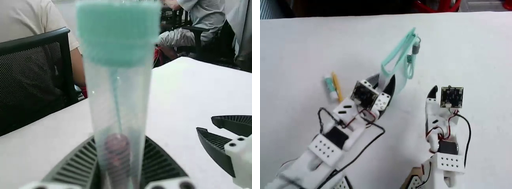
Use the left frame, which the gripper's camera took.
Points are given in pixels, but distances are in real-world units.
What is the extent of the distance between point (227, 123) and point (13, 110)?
0.612m

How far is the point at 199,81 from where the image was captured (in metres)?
0.549

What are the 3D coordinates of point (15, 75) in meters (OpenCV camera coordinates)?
(-0.324, -0.056, 0.521)

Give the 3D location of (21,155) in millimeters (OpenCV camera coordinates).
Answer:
(-210, 120, 357)

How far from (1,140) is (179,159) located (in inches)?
15.24

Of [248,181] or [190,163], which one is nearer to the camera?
[248,181]

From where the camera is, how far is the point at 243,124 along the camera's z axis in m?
0.184

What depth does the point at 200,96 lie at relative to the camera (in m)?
0.475

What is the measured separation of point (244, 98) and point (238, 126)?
12.15 inches

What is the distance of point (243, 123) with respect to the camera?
18.4 cm

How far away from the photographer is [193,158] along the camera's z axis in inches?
12.07

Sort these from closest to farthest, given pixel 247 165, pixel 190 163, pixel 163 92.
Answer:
pixel 247 165, pixel 190 163, pixel 163 92

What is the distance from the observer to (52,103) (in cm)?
64.9

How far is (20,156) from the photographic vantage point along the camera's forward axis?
1.159 feet

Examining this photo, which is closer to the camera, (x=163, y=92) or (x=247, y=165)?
(x=247, y=165)

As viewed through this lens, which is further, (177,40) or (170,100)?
(177,40)

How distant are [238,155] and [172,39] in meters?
1.767

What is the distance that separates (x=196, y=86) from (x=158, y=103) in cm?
14.0

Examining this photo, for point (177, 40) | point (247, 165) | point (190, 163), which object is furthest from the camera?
point (177, 40)

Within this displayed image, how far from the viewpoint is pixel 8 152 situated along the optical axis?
14.48 inches

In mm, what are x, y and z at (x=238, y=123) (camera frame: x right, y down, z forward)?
(118, 30, 188)

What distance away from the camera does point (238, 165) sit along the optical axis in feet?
0.443

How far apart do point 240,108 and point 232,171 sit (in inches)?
12.85
